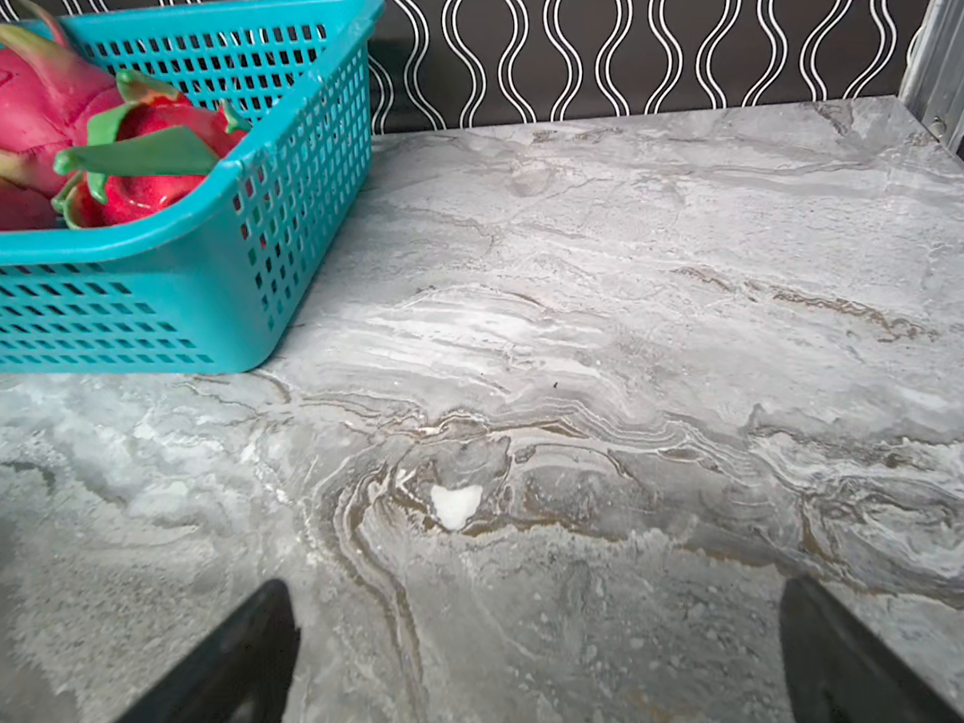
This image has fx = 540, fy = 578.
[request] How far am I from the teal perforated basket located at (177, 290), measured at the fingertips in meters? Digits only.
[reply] 0.202
